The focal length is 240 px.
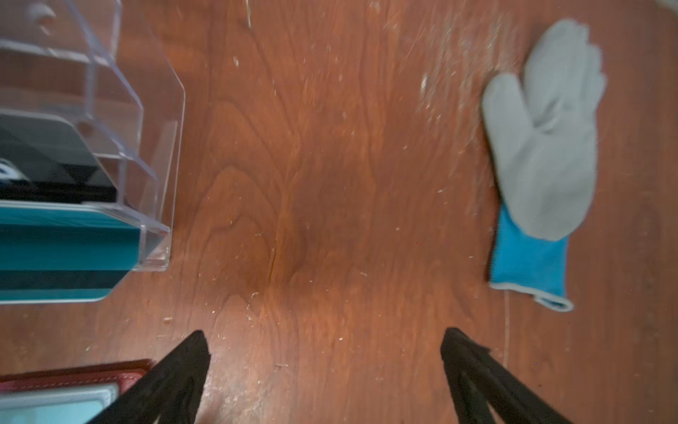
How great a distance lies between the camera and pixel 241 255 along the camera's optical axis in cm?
15.1

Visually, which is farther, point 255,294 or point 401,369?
point 401,369

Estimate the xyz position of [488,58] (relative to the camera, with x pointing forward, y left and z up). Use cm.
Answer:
(21.2, -14.6, 12.4)

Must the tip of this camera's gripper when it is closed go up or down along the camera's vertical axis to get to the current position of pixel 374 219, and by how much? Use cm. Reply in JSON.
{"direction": "up", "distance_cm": 4.2}

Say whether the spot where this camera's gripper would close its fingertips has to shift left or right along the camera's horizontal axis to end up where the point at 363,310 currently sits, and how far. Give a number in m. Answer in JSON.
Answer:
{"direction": "right", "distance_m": 0.028}

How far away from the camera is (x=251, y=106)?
160 mm

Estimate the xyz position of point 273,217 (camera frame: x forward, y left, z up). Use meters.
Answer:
(0.158, 0.034, -0.007)

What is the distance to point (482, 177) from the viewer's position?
0.660 ft

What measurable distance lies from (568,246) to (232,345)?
0.959 ft

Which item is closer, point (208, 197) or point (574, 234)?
point (208, 197)

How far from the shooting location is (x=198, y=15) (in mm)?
156

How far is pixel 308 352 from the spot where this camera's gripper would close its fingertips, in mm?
74

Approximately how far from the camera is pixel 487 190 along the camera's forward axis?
0.660ft

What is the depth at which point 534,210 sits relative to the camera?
0.656ft

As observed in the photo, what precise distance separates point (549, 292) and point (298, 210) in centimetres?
21.3

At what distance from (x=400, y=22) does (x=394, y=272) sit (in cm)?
18.7

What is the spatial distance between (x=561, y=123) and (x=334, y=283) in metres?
0.228

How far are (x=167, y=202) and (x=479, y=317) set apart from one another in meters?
0.239

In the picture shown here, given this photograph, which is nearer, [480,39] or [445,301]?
[445,301]

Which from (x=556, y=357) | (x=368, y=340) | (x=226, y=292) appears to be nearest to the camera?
(x=226, y=292)

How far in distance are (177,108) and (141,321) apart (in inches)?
4.69

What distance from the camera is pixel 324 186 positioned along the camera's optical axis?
0.168m

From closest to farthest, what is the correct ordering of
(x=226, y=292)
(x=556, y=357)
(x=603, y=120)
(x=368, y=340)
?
(x=226, y=292), (x=368, y=340), (x=556, y=357), (x=603, y=120)

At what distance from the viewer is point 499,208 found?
0.202 m

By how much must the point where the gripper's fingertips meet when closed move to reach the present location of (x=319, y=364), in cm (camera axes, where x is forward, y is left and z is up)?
(6.3, 0.3, -4.7)

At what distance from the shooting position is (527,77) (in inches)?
8.21

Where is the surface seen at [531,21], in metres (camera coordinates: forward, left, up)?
(0.228, -0.199, 0.167)
